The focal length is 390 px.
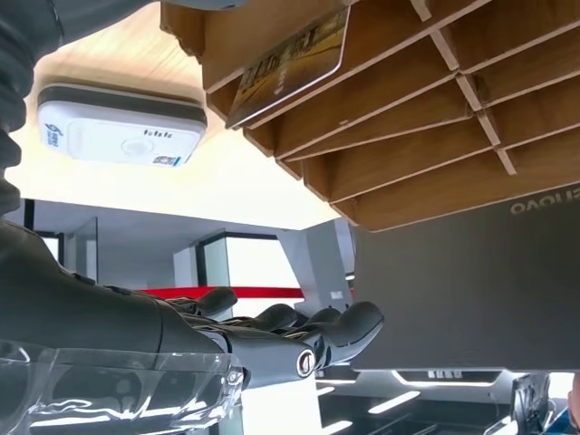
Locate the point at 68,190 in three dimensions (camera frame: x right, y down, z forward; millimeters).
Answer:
(-276, -33, 480)

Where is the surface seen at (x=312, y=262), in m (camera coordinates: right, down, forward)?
(0.088, 0.182, 1.588)

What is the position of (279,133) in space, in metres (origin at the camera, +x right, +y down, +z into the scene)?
(-0.006, -0.047, 0.221)

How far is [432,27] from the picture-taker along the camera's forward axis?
0.476 feet

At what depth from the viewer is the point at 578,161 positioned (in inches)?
7.60

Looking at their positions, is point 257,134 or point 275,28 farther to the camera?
point 257,134

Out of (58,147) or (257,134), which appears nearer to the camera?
(257,134)

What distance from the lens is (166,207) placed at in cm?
58.9

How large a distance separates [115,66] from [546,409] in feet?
21.607

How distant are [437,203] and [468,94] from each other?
0.078 m

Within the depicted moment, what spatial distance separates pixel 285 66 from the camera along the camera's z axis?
149mm

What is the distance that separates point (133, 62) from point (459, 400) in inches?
347.55

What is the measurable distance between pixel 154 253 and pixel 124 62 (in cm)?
423.1

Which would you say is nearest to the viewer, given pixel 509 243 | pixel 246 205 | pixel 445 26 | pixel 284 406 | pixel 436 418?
pixel 445 26

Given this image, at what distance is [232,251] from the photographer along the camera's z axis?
3.805 m

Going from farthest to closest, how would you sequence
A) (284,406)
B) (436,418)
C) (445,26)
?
(436,418), (284,406), (445,26)

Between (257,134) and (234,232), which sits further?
(234,232)

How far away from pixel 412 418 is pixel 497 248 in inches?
313.88

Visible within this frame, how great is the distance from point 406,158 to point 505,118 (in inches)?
2.01

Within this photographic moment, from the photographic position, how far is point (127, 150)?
13.30 inches

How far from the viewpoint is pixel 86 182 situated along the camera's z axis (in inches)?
18.25

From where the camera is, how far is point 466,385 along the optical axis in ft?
24.616

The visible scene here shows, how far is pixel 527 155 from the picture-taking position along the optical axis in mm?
207
